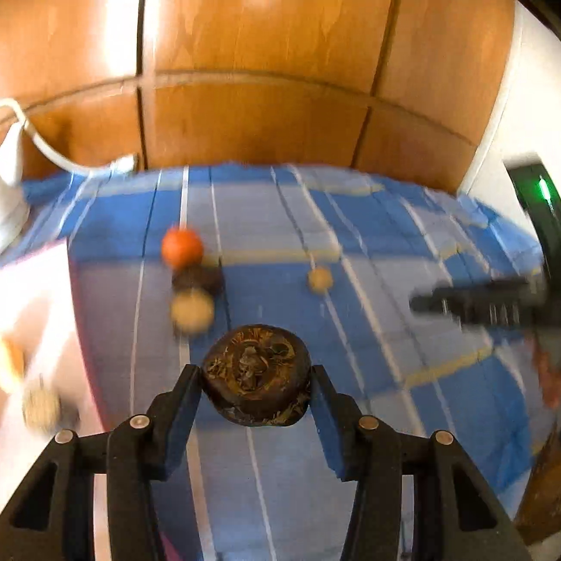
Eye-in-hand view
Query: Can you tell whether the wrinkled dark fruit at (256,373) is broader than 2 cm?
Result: yep
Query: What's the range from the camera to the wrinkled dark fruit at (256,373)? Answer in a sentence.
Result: It's 10.2 cm away.
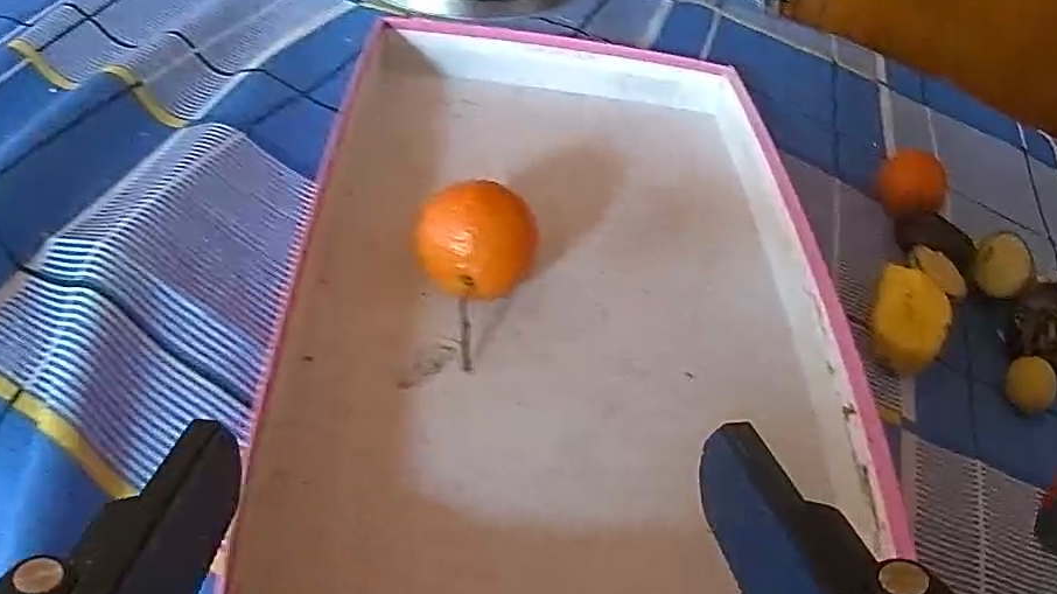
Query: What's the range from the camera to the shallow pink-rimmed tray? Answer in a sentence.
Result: It's 19.5 cm away.
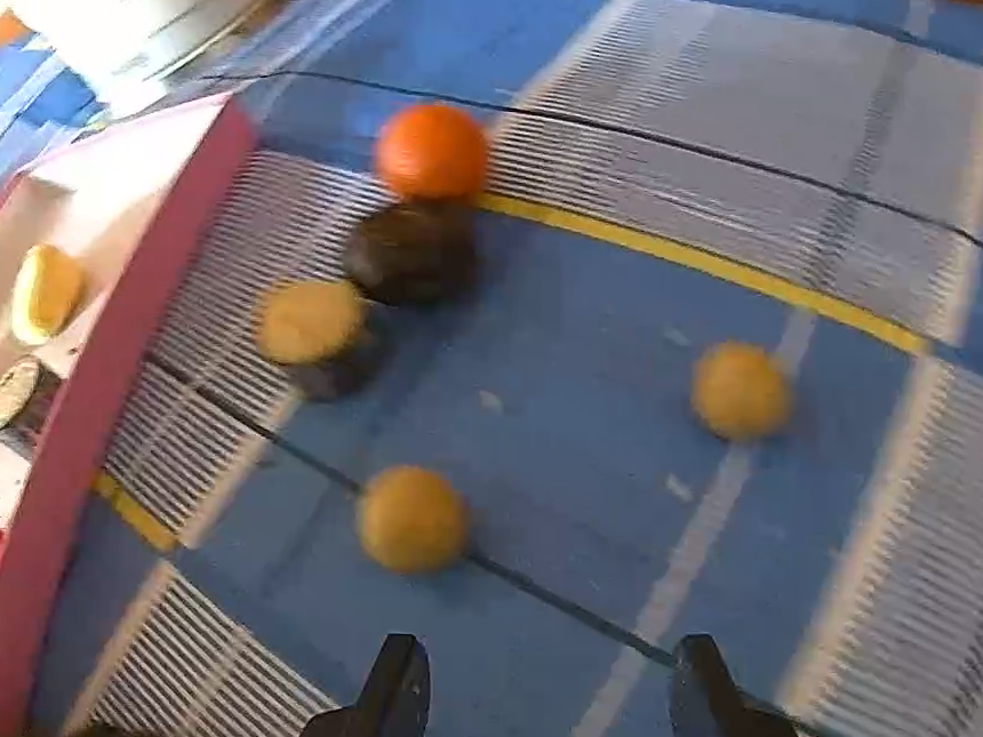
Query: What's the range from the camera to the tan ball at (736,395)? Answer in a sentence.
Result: It's 16.8 cm away.
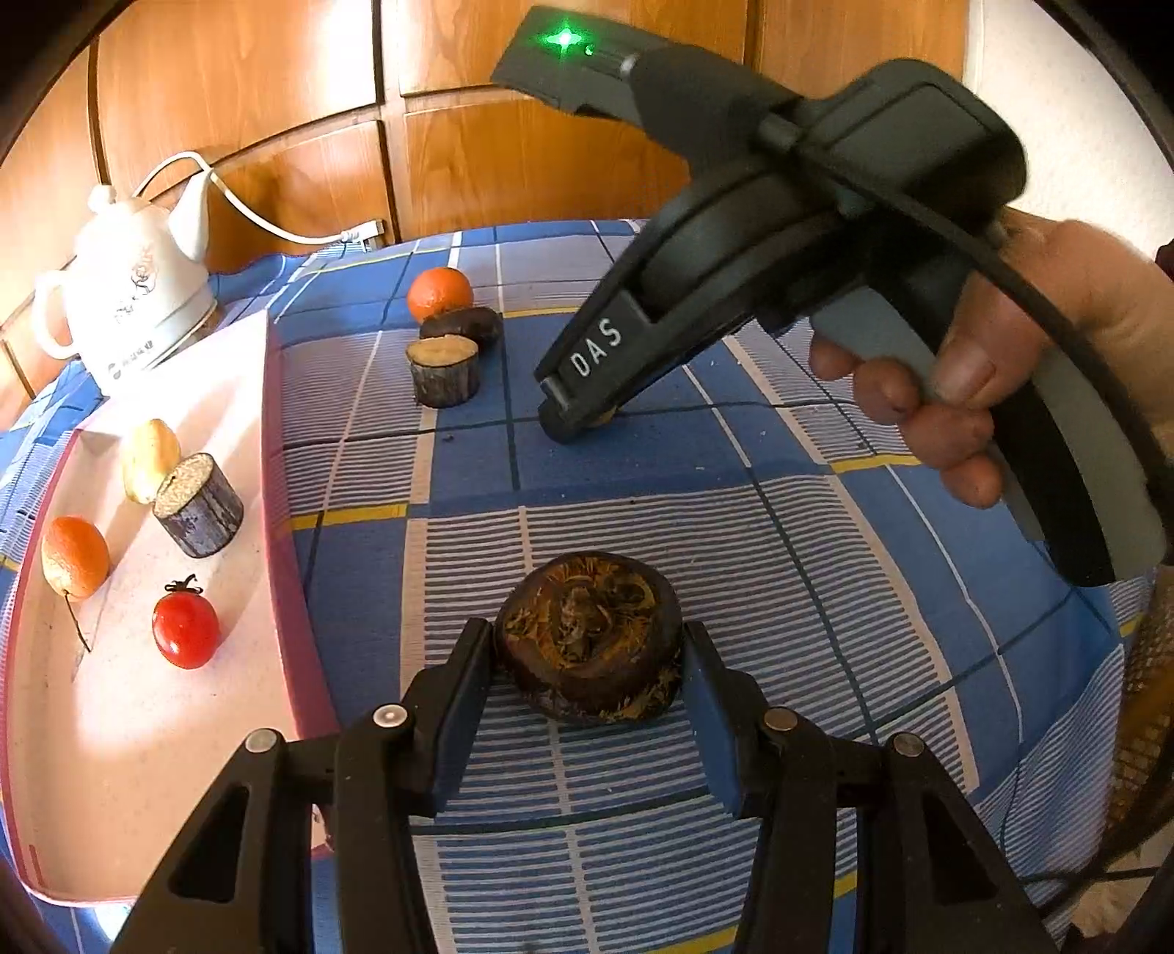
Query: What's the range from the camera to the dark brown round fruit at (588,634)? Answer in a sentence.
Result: It's 10.2 cm away.
